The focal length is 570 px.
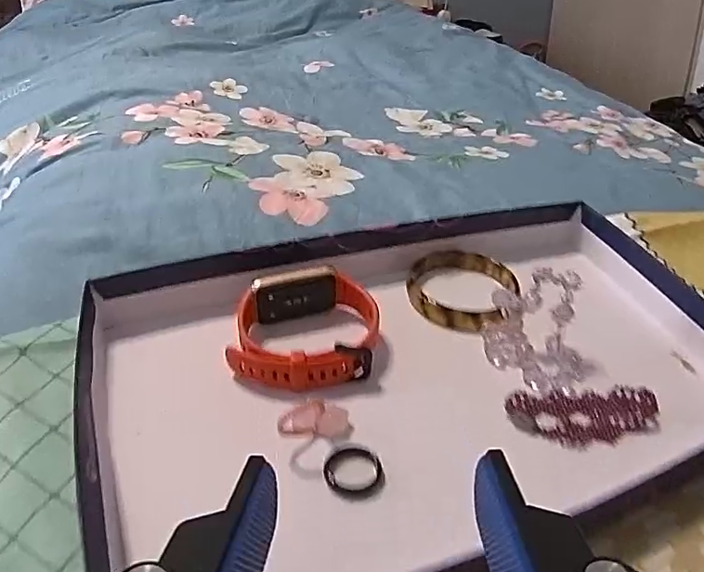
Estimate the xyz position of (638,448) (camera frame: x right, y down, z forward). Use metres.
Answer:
(0.125, 0.070, 0.221)

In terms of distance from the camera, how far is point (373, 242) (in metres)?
0.310

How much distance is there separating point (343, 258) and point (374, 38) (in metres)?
1.169

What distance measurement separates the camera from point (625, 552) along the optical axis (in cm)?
18.0

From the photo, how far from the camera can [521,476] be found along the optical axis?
0.691 ft

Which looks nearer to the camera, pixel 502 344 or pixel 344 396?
pixel 344 396

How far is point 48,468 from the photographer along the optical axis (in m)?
0.206

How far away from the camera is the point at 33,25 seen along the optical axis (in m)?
1.466

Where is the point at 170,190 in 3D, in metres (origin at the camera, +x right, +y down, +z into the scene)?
(-0.168, -0.090, 0.509)

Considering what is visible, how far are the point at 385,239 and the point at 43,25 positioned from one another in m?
1.710

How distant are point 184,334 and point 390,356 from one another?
10.2cm

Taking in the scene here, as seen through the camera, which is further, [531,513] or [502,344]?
[502,344]

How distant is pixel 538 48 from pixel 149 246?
102.19 inches

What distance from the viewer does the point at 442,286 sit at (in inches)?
12.45

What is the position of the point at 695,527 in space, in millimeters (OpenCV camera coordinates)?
(138, 96, 185)

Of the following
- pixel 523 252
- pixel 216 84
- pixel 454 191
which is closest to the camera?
pixel 523 252

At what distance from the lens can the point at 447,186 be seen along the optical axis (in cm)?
59.3

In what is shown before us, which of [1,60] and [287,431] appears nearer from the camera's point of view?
[287,431]

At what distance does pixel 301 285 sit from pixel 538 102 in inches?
34.37

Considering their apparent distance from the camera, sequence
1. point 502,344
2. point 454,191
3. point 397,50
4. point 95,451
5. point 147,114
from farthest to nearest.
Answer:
point 397,50, point 147,114, point 454,191, point 502,344, point 95,451

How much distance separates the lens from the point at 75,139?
62.1cm

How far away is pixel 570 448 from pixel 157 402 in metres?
0.180

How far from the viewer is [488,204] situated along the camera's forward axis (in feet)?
1.811
